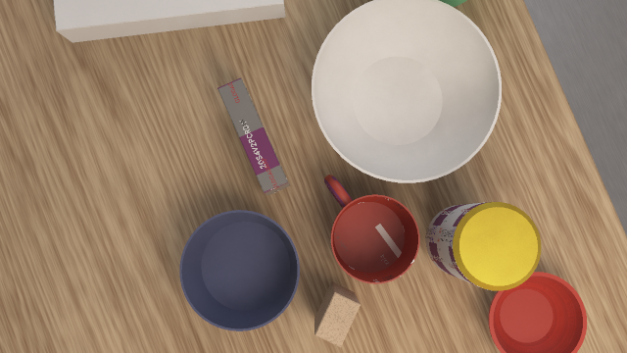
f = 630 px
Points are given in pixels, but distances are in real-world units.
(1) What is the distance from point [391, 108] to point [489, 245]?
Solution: Approximately 178 millimeters.
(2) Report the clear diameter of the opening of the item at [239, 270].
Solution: Approximately 98 millimeters.
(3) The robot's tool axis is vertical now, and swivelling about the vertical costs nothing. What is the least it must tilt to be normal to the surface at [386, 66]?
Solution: Approximately 0°.
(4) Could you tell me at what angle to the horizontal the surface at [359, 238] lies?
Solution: Approximately 0°.
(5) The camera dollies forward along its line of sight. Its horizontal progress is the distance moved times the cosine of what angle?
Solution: Approximately 86°.
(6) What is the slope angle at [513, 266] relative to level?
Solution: Approximately 0°.
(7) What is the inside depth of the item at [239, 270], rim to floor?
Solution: Approximately 47 millimeters.
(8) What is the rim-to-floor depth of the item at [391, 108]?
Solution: Approximately 57 millimeters.
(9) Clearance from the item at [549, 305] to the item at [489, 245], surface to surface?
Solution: Approximately 15 millimeters.
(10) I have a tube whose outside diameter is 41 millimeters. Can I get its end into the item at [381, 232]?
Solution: Yep.
